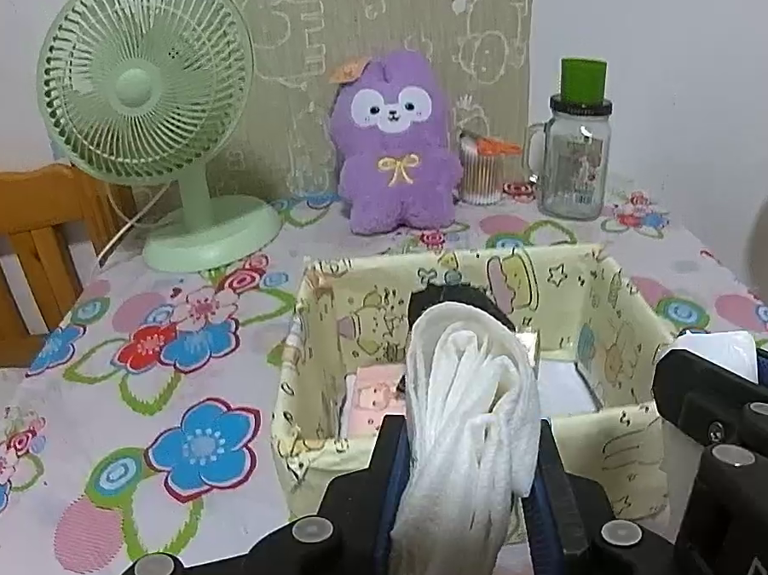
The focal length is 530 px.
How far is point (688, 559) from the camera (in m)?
0.07
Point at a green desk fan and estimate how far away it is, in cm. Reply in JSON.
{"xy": [145, 63], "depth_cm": 35.5}
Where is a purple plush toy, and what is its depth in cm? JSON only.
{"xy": [391, 121], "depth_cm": 54.9}
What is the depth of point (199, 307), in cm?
44.9
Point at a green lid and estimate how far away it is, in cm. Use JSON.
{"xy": [580, 75], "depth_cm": 52.4}
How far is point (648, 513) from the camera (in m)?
0.26
